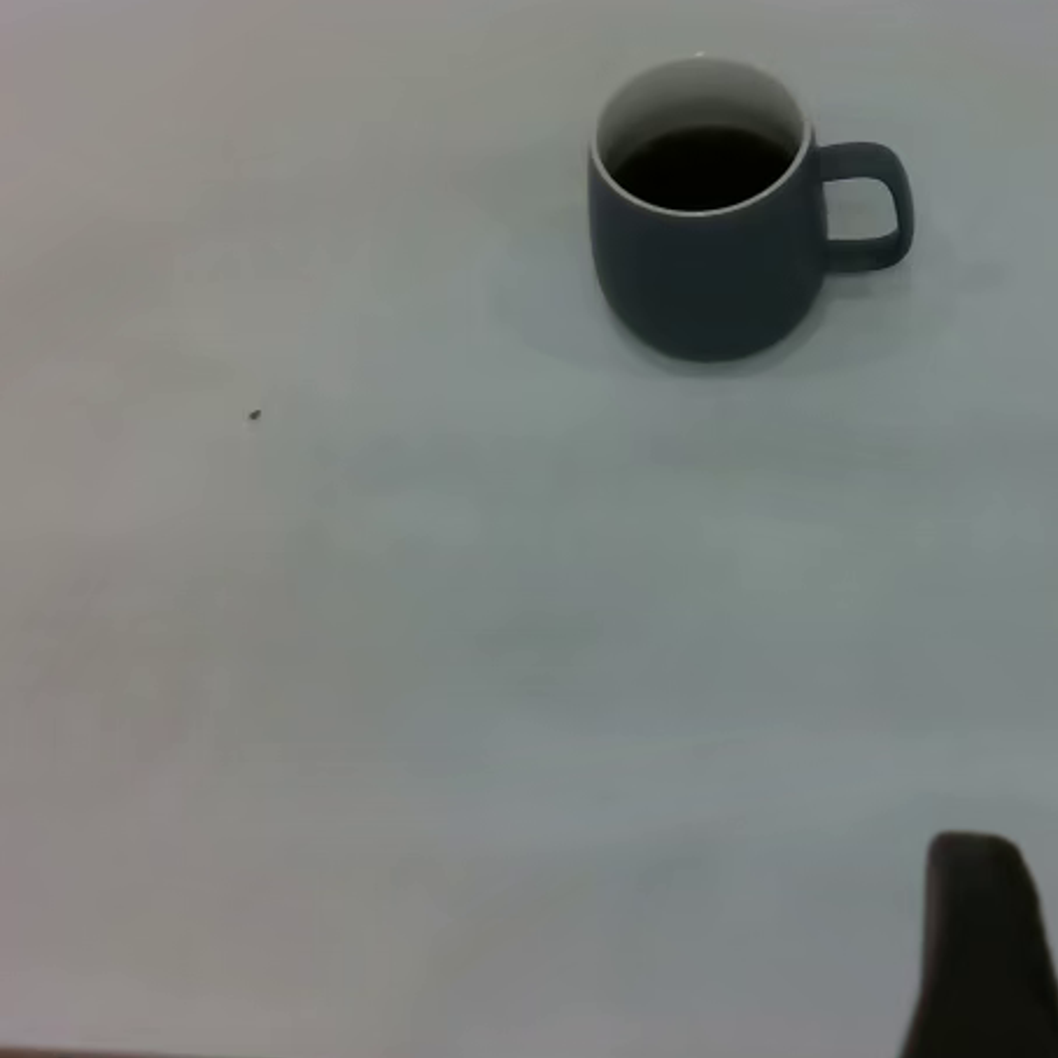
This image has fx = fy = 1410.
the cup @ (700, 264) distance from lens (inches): 20.5
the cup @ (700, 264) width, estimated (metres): 0.101
